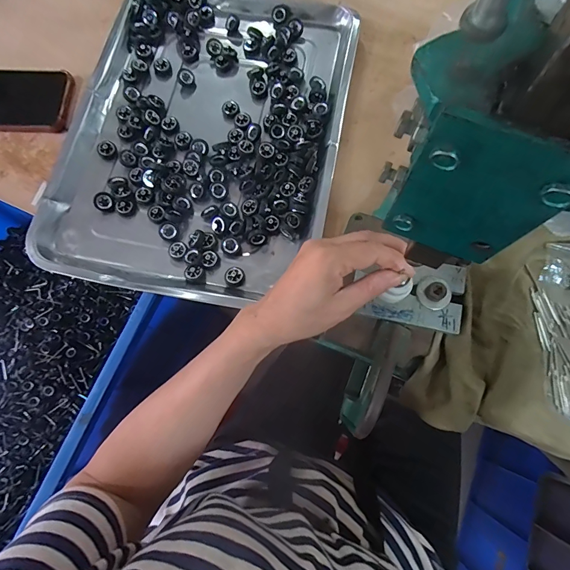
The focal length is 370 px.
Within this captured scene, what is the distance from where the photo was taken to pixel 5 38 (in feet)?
1.60

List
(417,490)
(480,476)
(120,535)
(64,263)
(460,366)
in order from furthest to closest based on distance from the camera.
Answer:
(480,476) > (417,490) > (64,263) > (460,366) > (120,535)

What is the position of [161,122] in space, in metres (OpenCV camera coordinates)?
(-0.140, -0.185, 0.421)

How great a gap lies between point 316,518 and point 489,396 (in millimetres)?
199

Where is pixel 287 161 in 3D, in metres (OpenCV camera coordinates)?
(0.003, -0.132, 0.393)

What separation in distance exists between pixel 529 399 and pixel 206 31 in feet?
1.76

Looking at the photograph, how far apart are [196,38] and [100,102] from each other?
14.0 centimetres

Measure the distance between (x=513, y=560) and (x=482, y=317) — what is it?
0.71m

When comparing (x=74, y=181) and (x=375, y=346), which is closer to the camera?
(x=375, y=346)

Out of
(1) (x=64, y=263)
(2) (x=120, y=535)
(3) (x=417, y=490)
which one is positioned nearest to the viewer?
(2) (x=120, y=535)

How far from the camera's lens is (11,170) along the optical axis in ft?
1.40

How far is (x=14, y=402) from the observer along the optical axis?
615 millimetres

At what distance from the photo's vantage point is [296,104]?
16.21 inches

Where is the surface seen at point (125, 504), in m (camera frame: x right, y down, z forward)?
(-0.124, 0.170, 0.293)

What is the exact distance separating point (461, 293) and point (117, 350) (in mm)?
478

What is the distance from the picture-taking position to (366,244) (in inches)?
10.29

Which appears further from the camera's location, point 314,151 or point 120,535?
point 314,151

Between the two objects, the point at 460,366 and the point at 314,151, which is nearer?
the point at 460,366

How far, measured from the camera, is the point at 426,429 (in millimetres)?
466

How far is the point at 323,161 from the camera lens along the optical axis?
15.05 inches

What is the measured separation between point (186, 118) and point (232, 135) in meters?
0.06

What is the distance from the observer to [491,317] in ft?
1.14

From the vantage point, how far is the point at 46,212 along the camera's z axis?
380 mm
